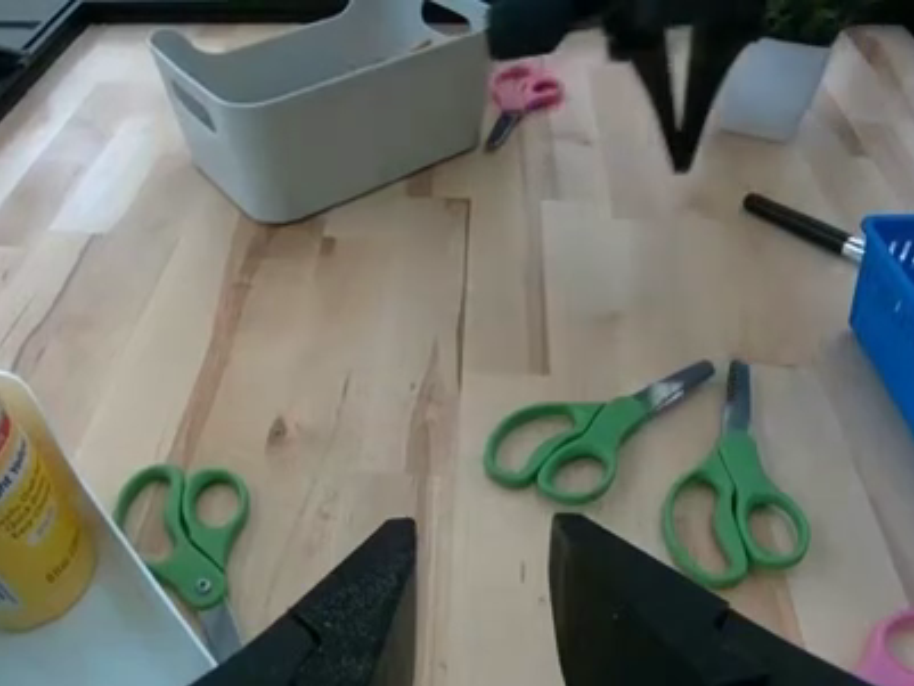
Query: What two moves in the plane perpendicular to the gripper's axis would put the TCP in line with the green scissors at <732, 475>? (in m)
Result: Right by 0.123 metres / down by 0.074 metres.
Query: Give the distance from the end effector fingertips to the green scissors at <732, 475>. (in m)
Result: 0.237 metres.
